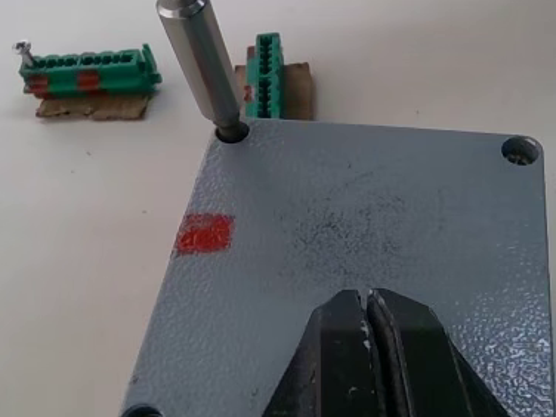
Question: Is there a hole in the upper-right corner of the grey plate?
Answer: Yes, there is a hole in that corner.

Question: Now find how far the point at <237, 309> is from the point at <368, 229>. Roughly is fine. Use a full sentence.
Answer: The distance of the point at <368, 229> from the point at <237, 309> is about 0.03 meters.

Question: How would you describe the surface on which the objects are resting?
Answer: A plain, pale, off-white surface

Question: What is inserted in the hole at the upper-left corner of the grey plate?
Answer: A silver metal rod

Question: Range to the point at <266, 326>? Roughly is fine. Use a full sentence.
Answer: The image puts the point at <266, 326> at a depth of 0.10 meters.

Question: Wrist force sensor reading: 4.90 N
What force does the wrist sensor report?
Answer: 4.90 N

